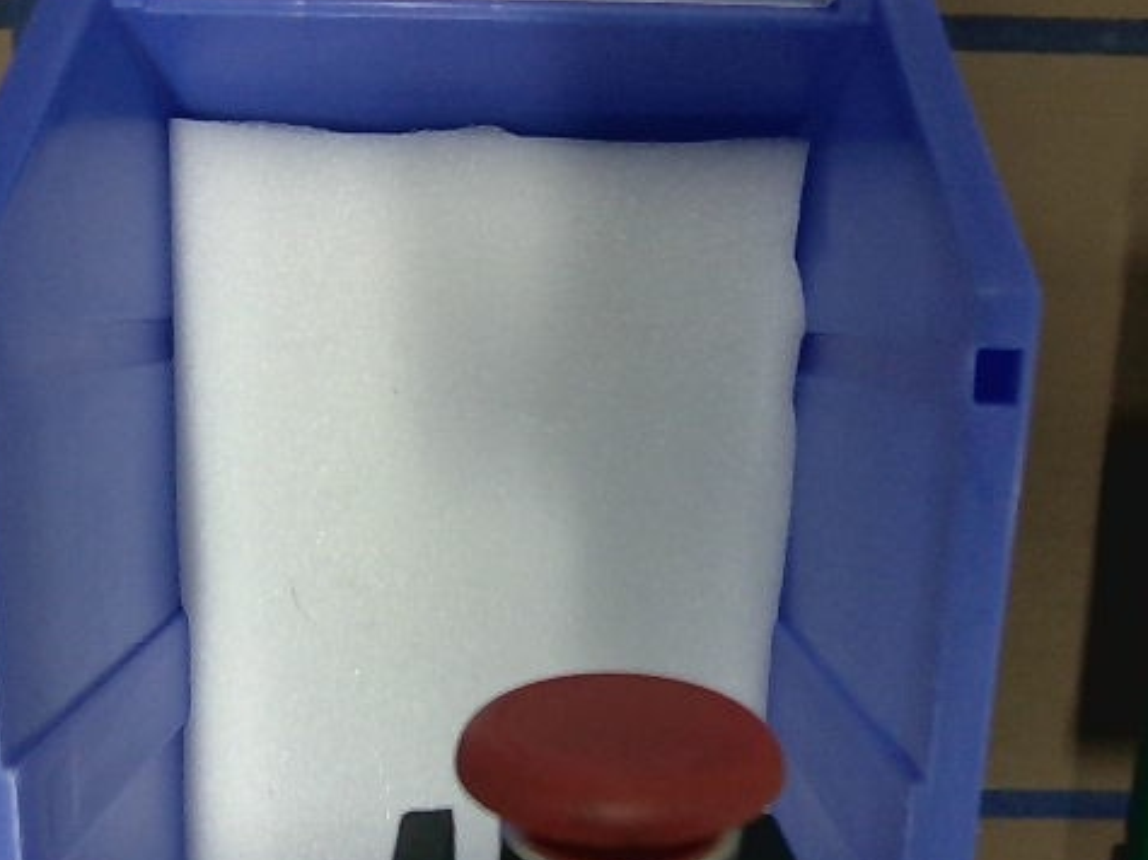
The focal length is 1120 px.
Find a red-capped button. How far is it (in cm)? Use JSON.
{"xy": [610, 766], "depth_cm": 13.7}
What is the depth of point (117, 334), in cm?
27.3
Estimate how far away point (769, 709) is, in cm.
32.4
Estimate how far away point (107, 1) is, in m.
0.26
